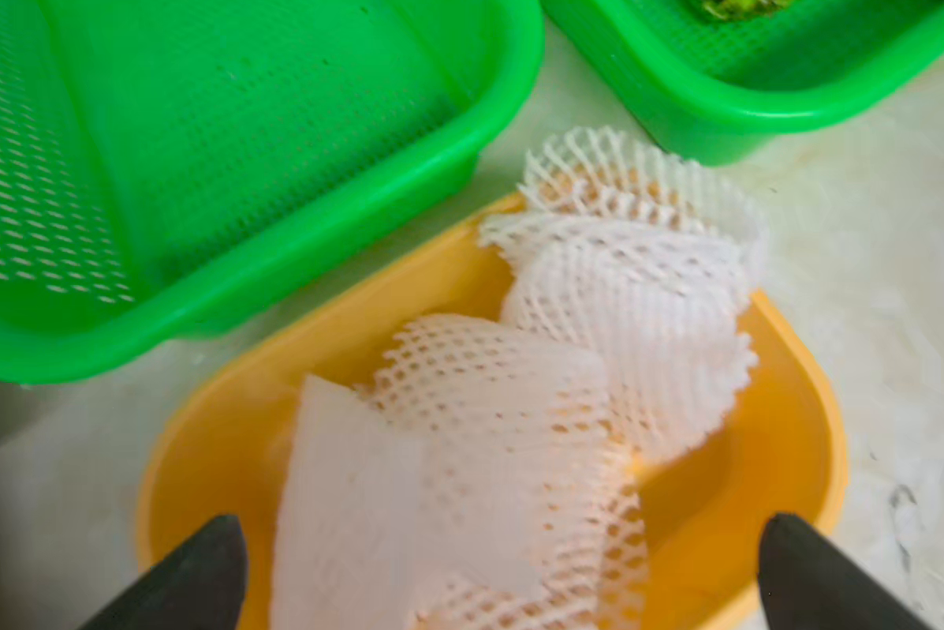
[request] Is the pixel column number of the yellow tray near <772, 465> lower than that of the image's centre column?
[reply] No.
[request] Is the part of the yellow tray near <772, 465> lost if only the left half of the frame is kept?
[reply] Yes.
